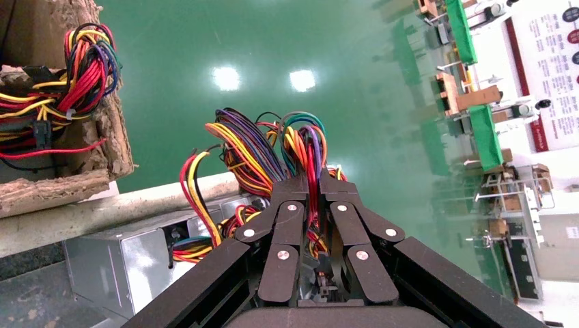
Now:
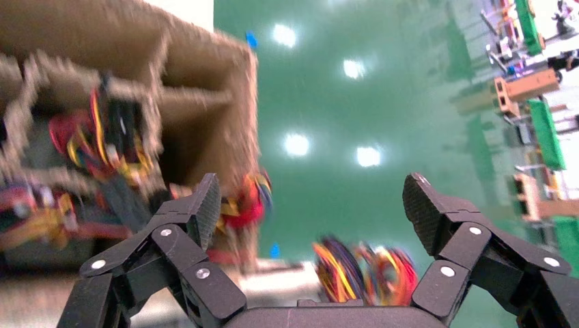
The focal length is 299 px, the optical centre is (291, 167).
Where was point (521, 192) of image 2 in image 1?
[443, 90]
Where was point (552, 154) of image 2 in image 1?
[466, 50]
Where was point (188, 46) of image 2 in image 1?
out of view
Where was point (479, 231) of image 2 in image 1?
on the gripper
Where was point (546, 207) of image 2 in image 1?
[463, 100]
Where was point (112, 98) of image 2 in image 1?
out of view
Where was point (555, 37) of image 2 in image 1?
out of view
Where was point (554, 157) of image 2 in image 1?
[468, 52]
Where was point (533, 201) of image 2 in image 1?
[453, 97]
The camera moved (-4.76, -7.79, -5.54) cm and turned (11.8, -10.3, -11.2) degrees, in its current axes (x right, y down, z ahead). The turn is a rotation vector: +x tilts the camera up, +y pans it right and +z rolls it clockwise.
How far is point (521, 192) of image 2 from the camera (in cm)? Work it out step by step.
In image 1: (443, 90)
Lens distortion: small
Without the rotation = (443, 90) rotated by (-11.8, 10.3, 11.2) degrees = (521, 187)
Shift in y = 187 - 192 = -5 px, too small to triangulate
Depth by eye ~ 438.6 cm
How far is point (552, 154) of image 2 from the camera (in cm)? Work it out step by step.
In image 1: (466, 50)
Lens distortion: small
Without the rotation = (466, 50) rotated by (-11.8, 10.3, 11.2) degrees = (552, 149)
Shift in y = 149 - 154 = -5 px, too small to triangulate
Depth by eye ~ 446.5 cm
